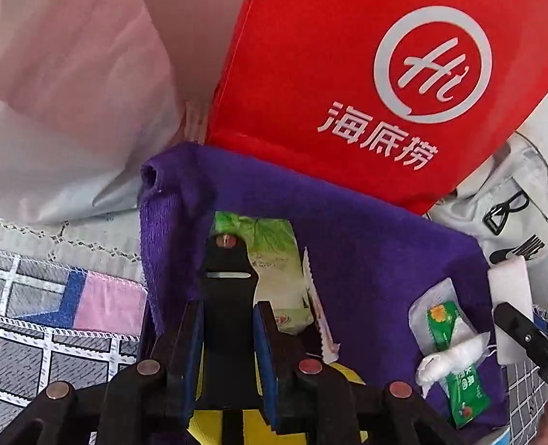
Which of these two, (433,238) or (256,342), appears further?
(433,238)

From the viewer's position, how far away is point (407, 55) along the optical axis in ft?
0.45

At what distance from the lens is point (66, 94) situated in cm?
8.5

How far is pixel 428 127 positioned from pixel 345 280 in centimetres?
13.0

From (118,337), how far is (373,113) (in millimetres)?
206

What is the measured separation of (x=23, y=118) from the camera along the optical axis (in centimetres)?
7.1

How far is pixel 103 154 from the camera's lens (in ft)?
0.43

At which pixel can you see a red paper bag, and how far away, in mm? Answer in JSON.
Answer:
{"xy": [378, 42], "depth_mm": 132}

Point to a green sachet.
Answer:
(467, 395)

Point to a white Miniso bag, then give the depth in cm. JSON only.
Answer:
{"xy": [13, 66], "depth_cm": 5.4}

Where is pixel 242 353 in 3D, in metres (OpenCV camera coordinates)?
(-0.011, 0.052, 0.111)

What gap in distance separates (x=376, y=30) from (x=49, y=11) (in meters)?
0.14

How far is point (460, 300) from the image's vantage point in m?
0.27

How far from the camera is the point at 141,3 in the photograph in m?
0.10

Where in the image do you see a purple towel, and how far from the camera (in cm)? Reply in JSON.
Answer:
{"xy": [378, 257], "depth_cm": 25.1}

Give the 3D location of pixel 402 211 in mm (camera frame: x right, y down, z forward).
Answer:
(115, -10, 250)

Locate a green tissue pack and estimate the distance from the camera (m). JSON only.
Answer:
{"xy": [271, 257], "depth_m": 0.179}

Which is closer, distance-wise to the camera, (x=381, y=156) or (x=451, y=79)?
(x=451, y=79)

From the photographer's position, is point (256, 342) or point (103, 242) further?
point (103, 242)

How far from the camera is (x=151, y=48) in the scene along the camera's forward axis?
12.6cm

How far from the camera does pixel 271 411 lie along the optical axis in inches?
2.67

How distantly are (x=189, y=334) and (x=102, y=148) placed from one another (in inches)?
4.00
